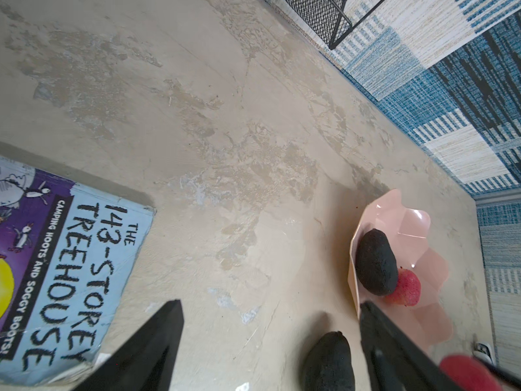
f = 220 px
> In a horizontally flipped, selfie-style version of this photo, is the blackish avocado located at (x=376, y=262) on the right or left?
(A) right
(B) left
B
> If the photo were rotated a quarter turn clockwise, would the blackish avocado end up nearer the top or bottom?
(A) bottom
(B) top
A
